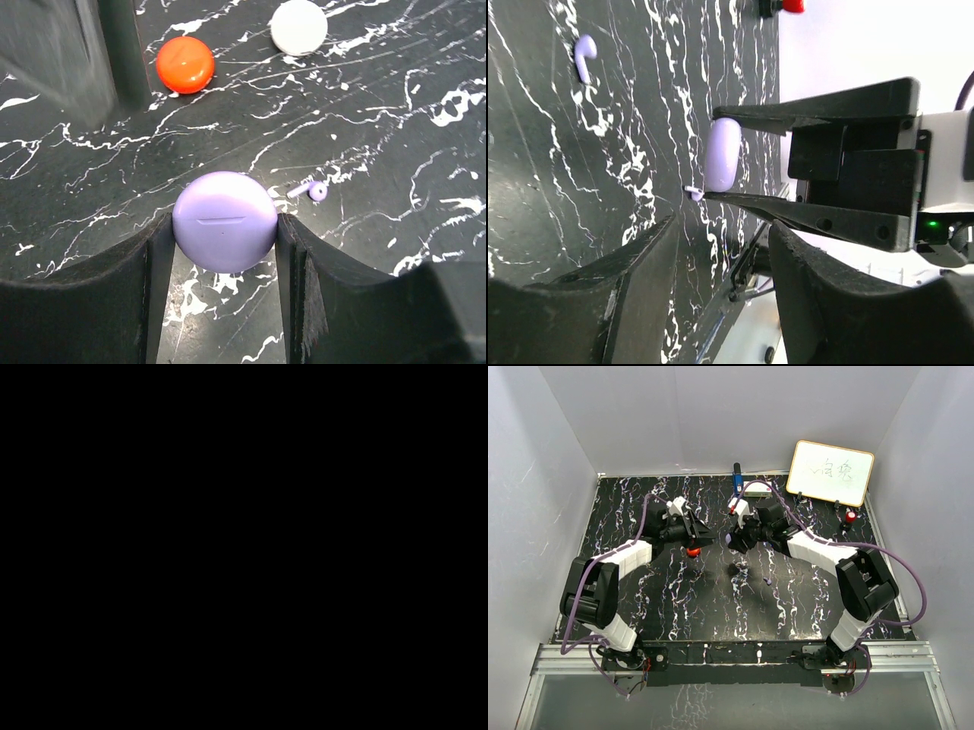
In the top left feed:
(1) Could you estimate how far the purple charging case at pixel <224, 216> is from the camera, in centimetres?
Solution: 12.9 centimetres from the camera.
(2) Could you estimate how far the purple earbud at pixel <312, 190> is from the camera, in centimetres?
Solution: 24.5 centimetres from the camera.
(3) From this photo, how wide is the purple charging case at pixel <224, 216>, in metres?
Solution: It measures about 0.047 metres.
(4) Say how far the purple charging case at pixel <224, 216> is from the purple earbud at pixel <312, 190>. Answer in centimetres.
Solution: It's about 13.3 centimetres.
